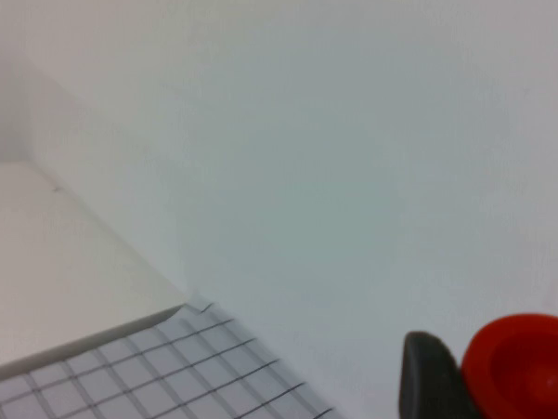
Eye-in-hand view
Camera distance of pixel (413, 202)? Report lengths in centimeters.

The depth is 51.8 centimeters.

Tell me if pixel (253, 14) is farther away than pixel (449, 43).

yes

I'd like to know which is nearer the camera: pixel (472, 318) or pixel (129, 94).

The closer one is pixel (472, 318).

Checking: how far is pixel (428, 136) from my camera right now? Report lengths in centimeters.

I'd say 49.4 centimeters.

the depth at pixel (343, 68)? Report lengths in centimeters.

Pixel (343, 68) sits about 54.4 centimeters away.

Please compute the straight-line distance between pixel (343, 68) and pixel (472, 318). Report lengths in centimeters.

26.1 centimeters or so.

